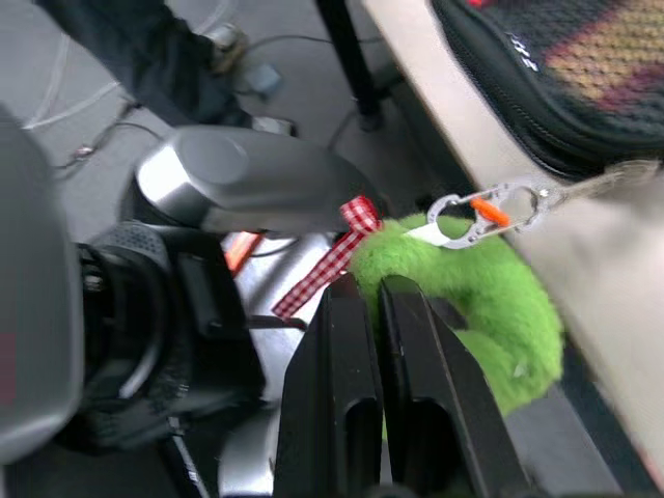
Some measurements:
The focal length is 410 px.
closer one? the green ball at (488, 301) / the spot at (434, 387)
Looks like the spot at (434, 387).
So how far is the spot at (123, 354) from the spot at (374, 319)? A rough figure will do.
approx 100 mm
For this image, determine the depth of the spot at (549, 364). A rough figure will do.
Maybe 100 mm.
